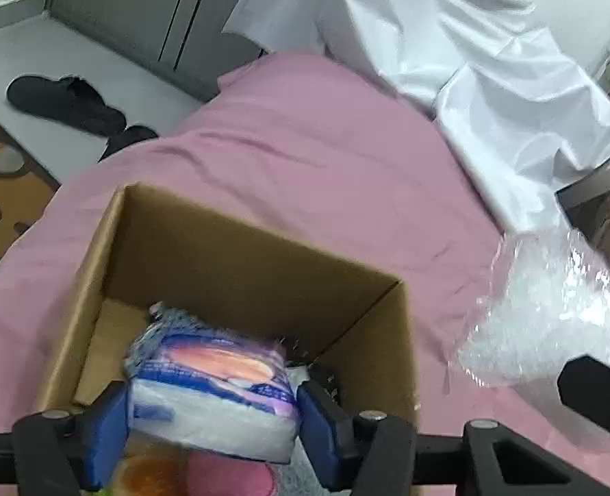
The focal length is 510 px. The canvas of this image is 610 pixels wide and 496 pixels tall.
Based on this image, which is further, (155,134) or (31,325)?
(155,134)

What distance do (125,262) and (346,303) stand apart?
4.68 inches

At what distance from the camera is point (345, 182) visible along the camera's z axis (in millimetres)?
462

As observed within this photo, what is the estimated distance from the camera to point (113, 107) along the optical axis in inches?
41.94

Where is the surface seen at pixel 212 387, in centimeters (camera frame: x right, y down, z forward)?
(-2.4, 3.7, 12.9)

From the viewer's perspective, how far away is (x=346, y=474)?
0.099 meters

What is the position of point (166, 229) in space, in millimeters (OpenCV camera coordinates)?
(-66, -9, 238)

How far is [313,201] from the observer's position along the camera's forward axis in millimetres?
424

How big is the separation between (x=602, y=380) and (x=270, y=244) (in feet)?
0.532

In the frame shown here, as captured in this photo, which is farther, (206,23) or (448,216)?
(206,23)

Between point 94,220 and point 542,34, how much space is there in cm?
90.4

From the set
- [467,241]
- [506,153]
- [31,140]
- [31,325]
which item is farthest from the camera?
[31,140]

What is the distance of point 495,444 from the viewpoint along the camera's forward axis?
0.090m

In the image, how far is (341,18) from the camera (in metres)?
0.613

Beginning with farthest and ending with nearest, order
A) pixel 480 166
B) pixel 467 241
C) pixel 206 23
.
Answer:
pixel 206 23 → pixel 480 166 → pixel 467 241

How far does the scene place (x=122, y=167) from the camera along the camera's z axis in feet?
1.215

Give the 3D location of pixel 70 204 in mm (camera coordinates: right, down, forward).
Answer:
(-171, -34, 346)

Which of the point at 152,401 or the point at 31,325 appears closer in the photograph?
the point at 152,401

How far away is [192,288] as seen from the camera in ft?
0.876

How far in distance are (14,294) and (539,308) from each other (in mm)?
256

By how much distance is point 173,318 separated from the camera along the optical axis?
26.6 centimetres

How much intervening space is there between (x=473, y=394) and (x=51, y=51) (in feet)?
4.284

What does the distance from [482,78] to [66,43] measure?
1.104 metres
